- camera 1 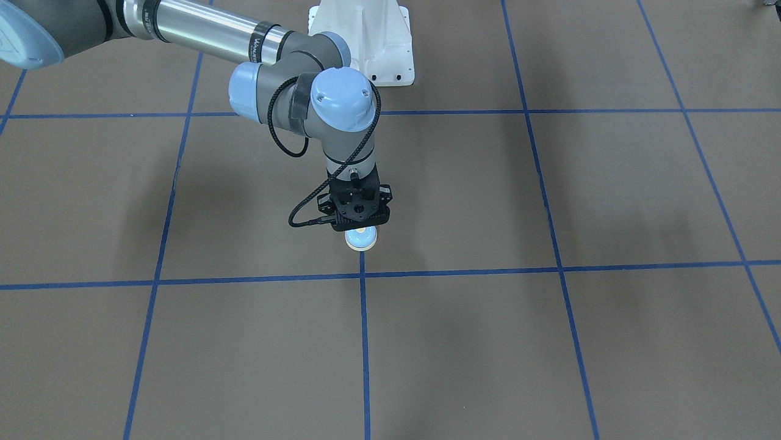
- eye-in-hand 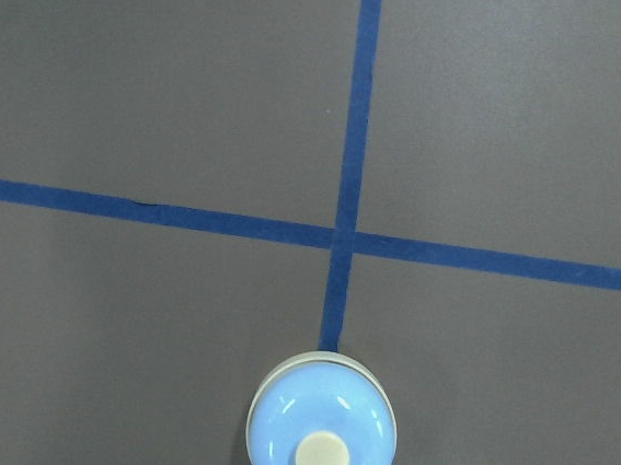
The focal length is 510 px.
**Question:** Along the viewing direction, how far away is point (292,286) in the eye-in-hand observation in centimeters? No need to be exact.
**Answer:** About 23 centimetres from the camera.

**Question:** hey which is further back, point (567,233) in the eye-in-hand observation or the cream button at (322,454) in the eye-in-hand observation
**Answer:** Point (567,233) in the eye-in-hand observation, by depth.

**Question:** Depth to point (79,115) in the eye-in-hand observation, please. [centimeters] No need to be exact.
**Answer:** It's about 24 centimetres away.

